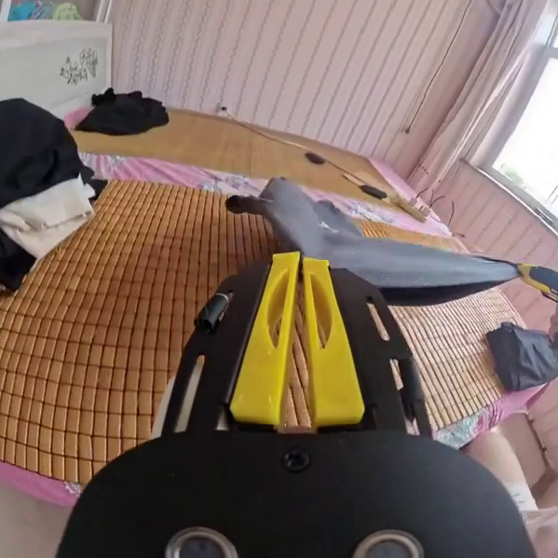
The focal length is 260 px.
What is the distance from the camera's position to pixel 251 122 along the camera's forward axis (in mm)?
2183

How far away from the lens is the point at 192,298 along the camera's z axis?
690 mm

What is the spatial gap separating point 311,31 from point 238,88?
837 millimetres

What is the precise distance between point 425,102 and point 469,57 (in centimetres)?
80.6

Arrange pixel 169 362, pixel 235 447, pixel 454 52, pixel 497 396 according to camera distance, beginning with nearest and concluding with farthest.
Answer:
pixel 235 447 < pixel 169 362 < pixel 497 396 < pixel 454 52

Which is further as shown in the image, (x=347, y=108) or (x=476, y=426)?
(x=347, y=108)

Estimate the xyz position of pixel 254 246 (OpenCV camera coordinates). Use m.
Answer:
(-0.086, -0.113, 0.919)

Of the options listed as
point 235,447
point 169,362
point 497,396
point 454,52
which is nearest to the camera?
point 235,447

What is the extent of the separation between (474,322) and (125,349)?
1303 millimetres

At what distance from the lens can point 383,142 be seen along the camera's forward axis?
2.427 m

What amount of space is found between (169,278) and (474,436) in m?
1.064

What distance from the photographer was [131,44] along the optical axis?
58.12 inches

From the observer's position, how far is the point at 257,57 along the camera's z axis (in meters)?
1.745

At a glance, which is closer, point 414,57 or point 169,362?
point 169,362

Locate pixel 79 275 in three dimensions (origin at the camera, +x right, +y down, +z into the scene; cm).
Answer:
(-55.2, 0.3, 61.4)

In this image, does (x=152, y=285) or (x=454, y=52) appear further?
(x=454, y=52)

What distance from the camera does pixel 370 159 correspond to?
8.130ft

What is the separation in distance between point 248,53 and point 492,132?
2.603 meters

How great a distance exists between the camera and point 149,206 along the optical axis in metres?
0.907

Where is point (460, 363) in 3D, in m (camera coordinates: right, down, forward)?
(0.645, 0.324, 0.784)

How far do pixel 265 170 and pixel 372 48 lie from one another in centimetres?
172.7

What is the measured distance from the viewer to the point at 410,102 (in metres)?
2.088

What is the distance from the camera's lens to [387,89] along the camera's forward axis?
200.3cm
